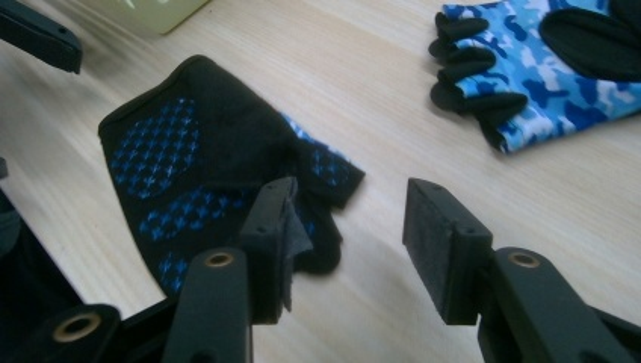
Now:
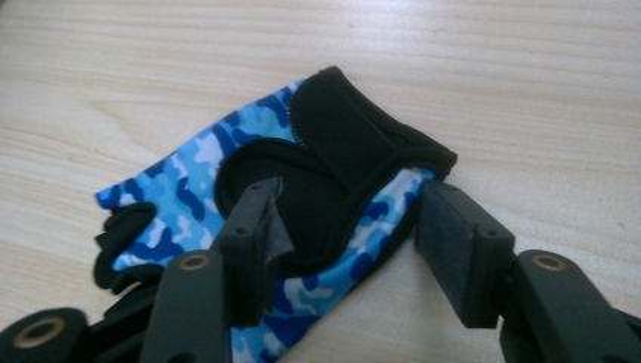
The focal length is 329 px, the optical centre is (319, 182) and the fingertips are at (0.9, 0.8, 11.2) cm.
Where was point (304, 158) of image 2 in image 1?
[614, 30]
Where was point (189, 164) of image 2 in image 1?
[518, 8]
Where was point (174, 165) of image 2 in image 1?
[505, 6]
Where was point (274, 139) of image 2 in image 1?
[589, 12]
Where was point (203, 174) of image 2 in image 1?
[531, 15]
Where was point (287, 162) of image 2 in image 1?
[594, 32]
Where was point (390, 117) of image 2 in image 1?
out of view
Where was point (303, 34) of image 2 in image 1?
out of view
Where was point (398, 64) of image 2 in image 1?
out of view
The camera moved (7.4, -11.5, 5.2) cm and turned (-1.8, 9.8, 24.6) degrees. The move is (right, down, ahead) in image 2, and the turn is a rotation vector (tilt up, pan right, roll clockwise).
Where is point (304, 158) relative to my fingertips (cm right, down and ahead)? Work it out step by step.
In image 1: (614, 30)
Lens distortion: small
Corrected for the turn = (614, 30) rotated by (1.8, -9.8, -24.6) degrees = (451, -54)
Disparity in y = -54 − 158 = -212 px
Pixels from centre = -54 − 182 = -236 px
Depth = (focal length × move down − pixels from centre × move ahead) / disparity = (329 × (-11.5) − (-236) × 5.2) / (-212) = (-3783.5 − (-1227.2)) / (-212) = -2556.3 / (-212) = 12.1 cm
Right of the camera = (x − centre x) × depth / focal length = (304 − 319) × 12.1 / 329 = -0.6 cm
Down from the camera = (y − centre y) × depth / focal length = (158 − 182) × 12.1 / 329 = -0.9 cm
Offset = (right, down, depth) − fingertips = (-0.6, -0.9, 12.1) − (0.9, 0.8, 11.2) = (-1.5, -1.7, 0.9) cm
Between the fingers? maybe
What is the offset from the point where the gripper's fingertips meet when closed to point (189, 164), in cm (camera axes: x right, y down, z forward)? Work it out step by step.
In image 1: (518, 8)
Lens distortion: small
Corrected for the turn = (518, 8) rotated by (1.8, -9.8, -24.6) degrees = (367, -47)
Disparity in y = -47 − 164 = -211 px
Pixels from centre = -47 − 182 = -229 px
Depth = (focal length × move down − pixels from centre × move ahead) / disparity = (329 × (-11.5) − (-229) × 5.2) / (-211) = (-3783.5 − (-1190.8)) / (-211) = -2592.7 / (-211) = 12.3 cm
Right of the camera = (x − centre x) × depth / focal length = (189 − 319) × 12.3 / 329 = -4.9 cm
Down from the camera = (y − centre y) × depth / focal length = (164 − 182) × 12.3 / 329 = -0.7 cm
Offset = (right, down, depth) − fingertips = (-4.9, -0.7, 12.3) − (0.9, 0.8, 11.2) = (-5.8, -1.5, 1.1) cm
Between the fingers? no
